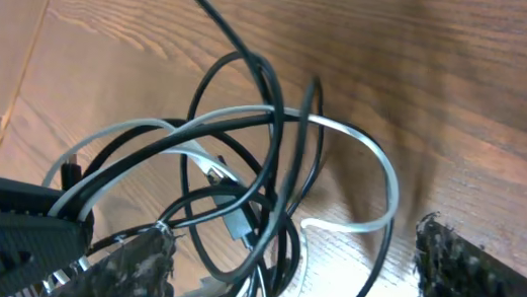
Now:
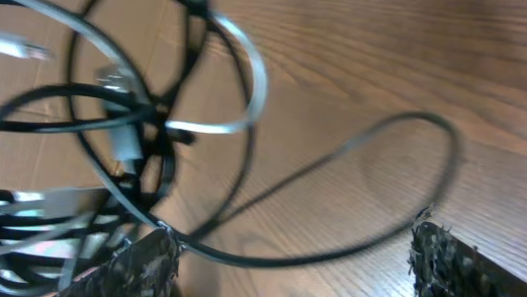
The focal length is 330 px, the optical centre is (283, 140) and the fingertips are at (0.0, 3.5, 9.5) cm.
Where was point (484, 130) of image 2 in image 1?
[377, 124]
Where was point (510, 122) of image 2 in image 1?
[400, 116]
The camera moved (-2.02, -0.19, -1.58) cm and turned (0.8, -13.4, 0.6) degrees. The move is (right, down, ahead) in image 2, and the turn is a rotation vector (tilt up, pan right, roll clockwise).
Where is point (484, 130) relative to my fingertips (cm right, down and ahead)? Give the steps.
Match in image 1: (377, 124)
Lens distortion: small
Corrected for the turn = (377, 124) rotated by (-0.8, 13.4, -0.6) degrees = (468, 126)
Parallax in x = 468 − 484 = -16 px
Pixels from centre = 468 − 283 = 185 px
Depth = (focal length × move right − pixels from centre × move ahead) / parallax = (330 × (-2.02) − 185 × (-1.58)) / (-16) = (-666.6 − (-292.3)) / (-16) = -374.3 / (-16) = 23.4 cm
Right of the camera = (x − centre x) × depth / focal length = (484 − 283) × 23.4 / 330 = 14.3 cm
Down from the camera = (y − centre y) × depth / focal length = (130 − 140) × 23.4 / 330 = -0.7 cm
From the fingertips = (right, down, depth) − fingertips = (14.3, -0.7, 23.4) − (0.0, 3.5, 9.5) = (14.3, -4.2, 13.9) cm
If I closed now, would that point be between the fingertips? no
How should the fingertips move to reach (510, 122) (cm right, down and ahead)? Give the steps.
Match in image 1: (400, 116)
Lens distortion: small, but the parallax is too slight for a reliable depth
Depth by eye ≈ 22.6 cm
Right of the camera ≈ 15.8 cm
Down from the camera ≈ -1.3 cm
From the fingertips = (right, down, depth) − fingertips = (15.8, -1.3, 22.6) − (0.0, 3.5, 9.5) = (15.8, -4.8, 13.1) cm
If I closed now, would that point be between the fingertips? no
